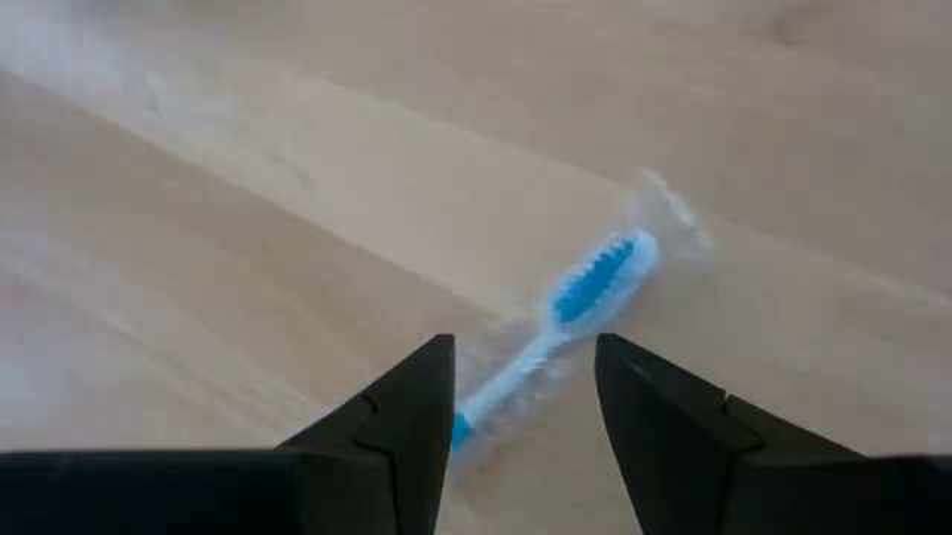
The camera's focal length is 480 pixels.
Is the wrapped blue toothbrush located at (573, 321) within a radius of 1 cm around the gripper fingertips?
no
